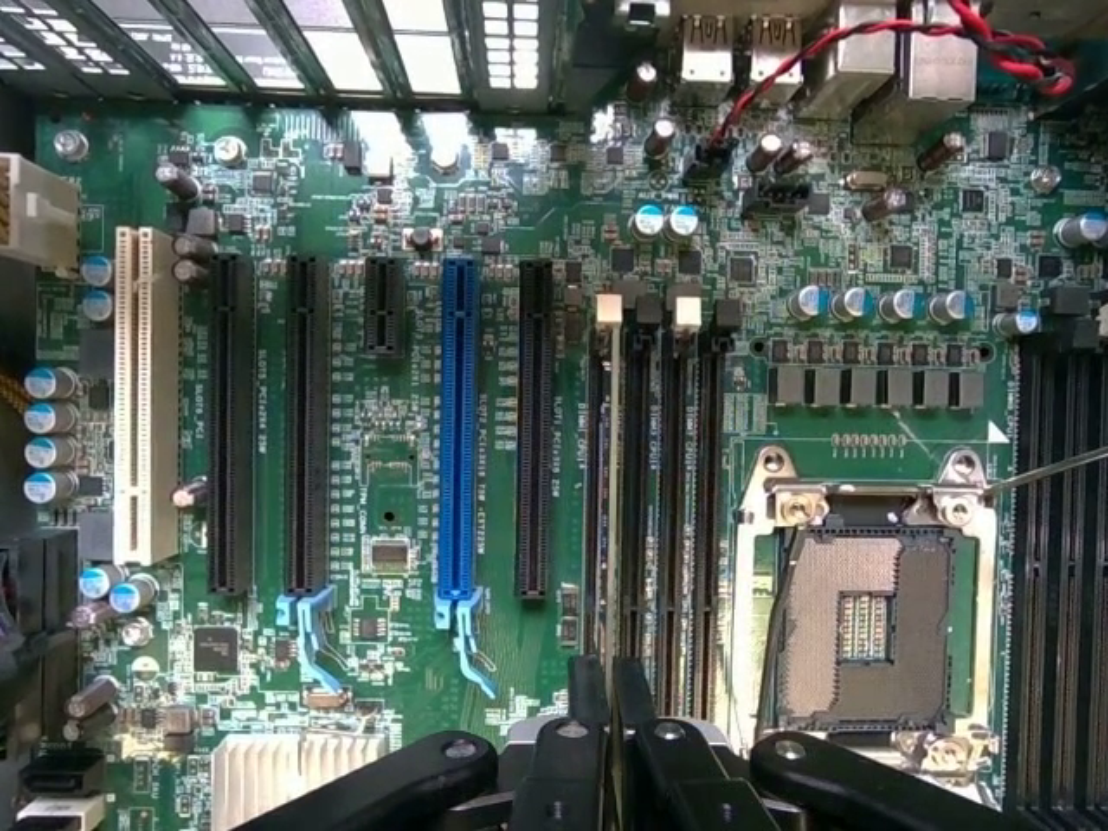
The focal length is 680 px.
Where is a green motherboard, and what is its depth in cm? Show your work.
Location: (663, 269)
Edges: (77, 468), (1012, 464)
Span in pixels = √((1012 − 77)² + (468 − 464)²) = 935 px
Real span ≈ 26.3 cm
Distance = focal length × real span ÷ span in pixels = 680 × 26.3 ÷ 935 = 19.1 cm
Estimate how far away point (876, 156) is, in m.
0.192
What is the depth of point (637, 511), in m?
0.190
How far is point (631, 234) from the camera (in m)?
0.190
